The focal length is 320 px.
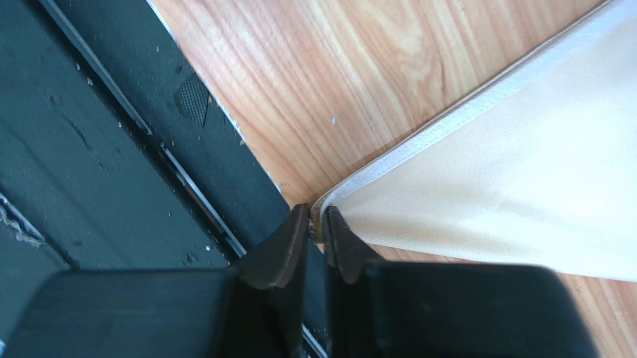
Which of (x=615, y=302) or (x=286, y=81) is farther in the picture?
(x=615, y=302)

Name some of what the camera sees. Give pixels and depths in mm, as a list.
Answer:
- napkin (524, 172): 149 mm

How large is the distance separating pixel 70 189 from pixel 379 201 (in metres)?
0.141

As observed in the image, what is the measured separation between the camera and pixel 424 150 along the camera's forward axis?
14.5 cm

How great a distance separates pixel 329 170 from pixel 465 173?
0.063m

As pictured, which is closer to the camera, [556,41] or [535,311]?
[535,311]

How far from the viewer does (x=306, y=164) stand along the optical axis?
5.79 inches

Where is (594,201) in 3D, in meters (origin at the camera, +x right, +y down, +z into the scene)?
(0.136, 0.011, 0.154)

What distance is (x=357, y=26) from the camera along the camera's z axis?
0.435 feet

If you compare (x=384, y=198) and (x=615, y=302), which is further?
(x=615, y=302)

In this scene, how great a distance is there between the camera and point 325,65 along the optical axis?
0.136 meters

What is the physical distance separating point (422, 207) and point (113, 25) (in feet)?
0.521

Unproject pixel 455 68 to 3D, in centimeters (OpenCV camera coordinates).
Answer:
(6.1, -4.7, 13.9)

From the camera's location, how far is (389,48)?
13.5 centimetres

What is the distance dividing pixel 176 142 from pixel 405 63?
0.114 m

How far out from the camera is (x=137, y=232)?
15.0 cm

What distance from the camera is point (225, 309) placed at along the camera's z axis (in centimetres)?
3.9

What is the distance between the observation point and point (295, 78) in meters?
0.137
